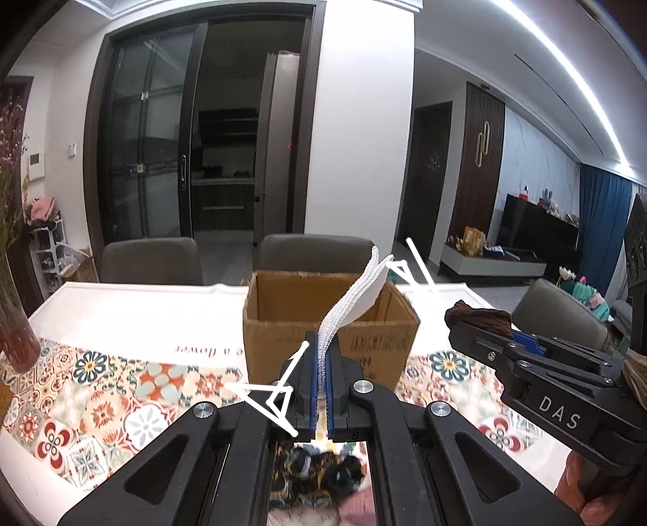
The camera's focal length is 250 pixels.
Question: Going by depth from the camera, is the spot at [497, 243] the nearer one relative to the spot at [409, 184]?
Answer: Yep

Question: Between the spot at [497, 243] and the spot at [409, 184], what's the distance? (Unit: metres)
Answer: About 1.54 meters

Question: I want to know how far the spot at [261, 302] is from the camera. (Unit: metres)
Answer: About 0.43 meters

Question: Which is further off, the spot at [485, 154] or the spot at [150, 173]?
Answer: The spot at [485, 154]

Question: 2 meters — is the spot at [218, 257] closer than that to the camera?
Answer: Nope

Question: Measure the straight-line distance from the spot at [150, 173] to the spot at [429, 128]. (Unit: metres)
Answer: About 3.18 meters

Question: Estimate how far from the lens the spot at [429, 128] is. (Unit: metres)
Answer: About 2.65 meters

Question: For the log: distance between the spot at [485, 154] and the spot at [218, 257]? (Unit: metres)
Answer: About 3.21 meters

